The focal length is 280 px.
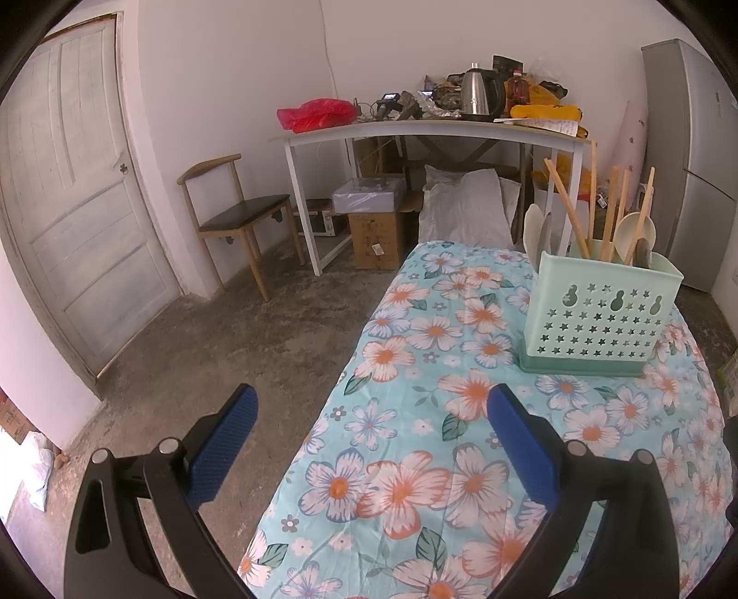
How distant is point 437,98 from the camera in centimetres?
99.6

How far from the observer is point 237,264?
1.514 meters

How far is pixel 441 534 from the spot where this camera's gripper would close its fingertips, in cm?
14.5

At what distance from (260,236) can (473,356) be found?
165.4 centimetres

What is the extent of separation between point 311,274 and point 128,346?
1151 millimetres

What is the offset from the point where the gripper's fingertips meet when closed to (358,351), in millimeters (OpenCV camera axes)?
(-13, 14, 208)

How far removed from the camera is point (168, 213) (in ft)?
3.580

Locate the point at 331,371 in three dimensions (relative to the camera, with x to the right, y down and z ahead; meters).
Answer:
(-0.129, 0.205, 0.947)

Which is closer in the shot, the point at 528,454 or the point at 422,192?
the point at 528,454

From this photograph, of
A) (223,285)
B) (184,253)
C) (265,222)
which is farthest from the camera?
(265,222)

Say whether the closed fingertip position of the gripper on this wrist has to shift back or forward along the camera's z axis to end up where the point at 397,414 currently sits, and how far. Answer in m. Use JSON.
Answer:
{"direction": "forward", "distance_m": 0.122}

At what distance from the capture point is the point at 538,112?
578 millimetres

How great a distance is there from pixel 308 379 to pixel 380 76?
216.7cm

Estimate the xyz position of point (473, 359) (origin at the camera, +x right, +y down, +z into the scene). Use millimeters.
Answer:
(114, 53, 296)

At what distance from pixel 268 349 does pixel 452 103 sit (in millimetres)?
1277

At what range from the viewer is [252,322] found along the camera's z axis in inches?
46.94

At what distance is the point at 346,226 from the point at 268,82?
116.0 centimetres

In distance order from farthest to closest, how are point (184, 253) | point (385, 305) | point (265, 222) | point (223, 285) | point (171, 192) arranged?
point (265, 222)
point (223, 285)
point (184, 253)
point (171, 192)
point (385, 305)

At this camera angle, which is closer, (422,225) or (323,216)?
(422,225)

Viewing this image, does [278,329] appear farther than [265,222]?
No

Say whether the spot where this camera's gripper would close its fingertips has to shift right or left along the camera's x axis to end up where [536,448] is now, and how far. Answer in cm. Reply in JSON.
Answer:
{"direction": "right", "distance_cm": 4.8}

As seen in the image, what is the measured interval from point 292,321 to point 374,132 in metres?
0.812

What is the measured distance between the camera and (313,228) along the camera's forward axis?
1793mm

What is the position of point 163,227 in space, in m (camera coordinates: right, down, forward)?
(-1.089, -0.442, 1.166)

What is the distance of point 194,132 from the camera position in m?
1.024

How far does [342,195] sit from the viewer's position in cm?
119.1

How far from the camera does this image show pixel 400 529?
0.548 ft
